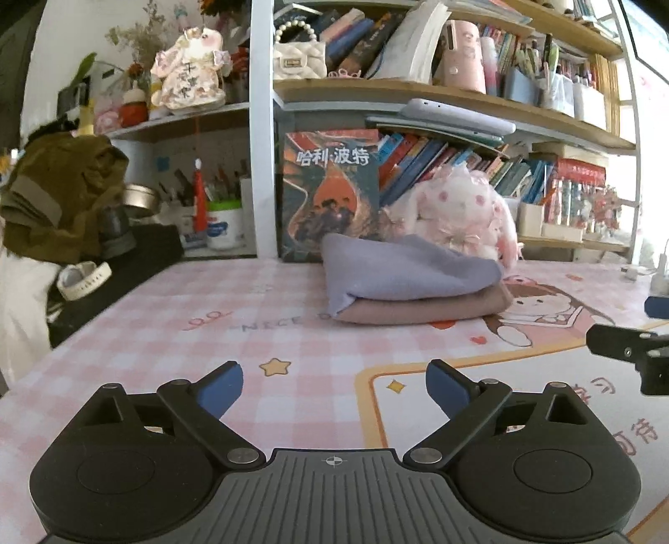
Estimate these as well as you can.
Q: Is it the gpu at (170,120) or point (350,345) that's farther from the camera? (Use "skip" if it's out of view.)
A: skip
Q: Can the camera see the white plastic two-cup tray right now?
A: no
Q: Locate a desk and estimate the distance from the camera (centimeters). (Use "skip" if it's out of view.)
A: (175,317), 33cm
